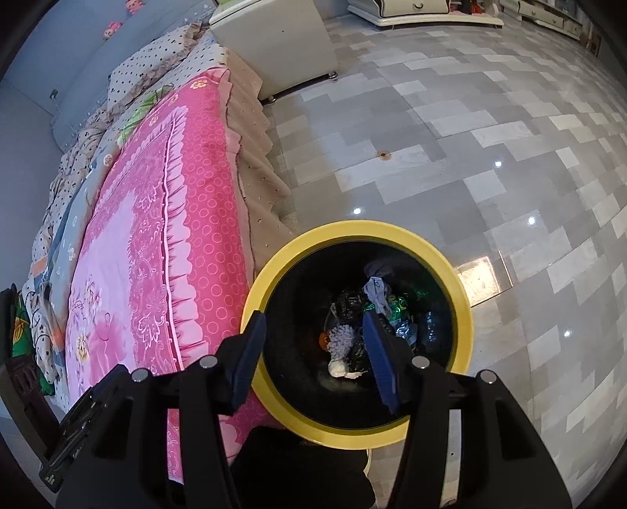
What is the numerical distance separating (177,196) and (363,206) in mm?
594

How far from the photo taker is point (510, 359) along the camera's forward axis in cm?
50.6

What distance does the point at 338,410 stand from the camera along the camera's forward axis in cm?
27.4

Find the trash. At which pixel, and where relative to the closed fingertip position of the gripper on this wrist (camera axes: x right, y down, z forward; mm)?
(355, 320), offset (73, 85, 296)

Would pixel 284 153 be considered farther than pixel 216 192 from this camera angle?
Yes

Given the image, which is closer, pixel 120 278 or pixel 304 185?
pixel 120 278

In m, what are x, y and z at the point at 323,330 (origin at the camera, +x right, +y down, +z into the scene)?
(0.016, 0.139, 0.426)

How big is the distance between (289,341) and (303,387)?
7.2cm

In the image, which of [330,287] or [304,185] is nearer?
[330,287]

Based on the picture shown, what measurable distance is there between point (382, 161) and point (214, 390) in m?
0.882

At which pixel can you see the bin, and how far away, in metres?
(267, 289), 0.294 metres

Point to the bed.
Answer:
(157,234)

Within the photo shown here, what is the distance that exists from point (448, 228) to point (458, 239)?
1.98 inches

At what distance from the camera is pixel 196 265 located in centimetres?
29.3

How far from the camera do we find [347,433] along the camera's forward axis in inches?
8.60

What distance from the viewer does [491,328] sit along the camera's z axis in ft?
1.825

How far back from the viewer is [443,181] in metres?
0.720

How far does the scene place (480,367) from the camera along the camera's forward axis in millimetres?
536

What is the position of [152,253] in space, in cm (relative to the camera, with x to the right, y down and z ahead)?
(-25.5, -0.2, 31.6)

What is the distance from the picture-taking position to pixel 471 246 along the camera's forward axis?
2.100ft
